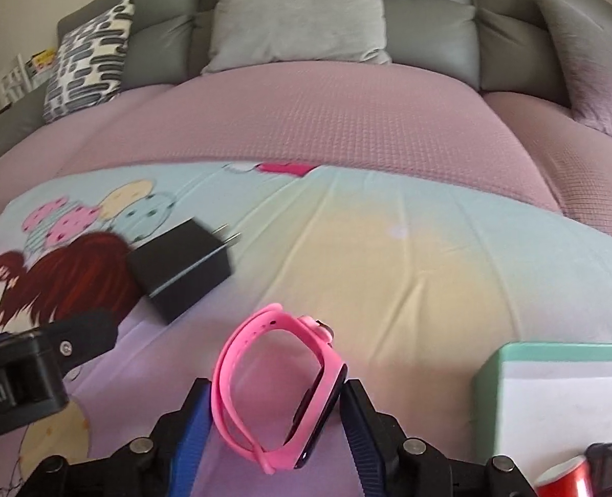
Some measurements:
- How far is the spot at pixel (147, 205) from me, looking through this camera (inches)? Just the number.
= 9.4
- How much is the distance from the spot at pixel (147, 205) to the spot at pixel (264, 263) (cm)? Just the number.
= 13.1
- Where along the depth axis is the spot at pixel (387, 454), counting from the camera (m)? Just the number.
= 0.067
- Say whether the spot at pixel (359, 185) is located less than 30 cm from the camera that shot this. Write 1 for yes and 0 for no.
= 1
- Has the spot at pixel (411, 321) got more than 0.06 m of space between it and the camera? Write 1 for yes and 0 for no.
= 1
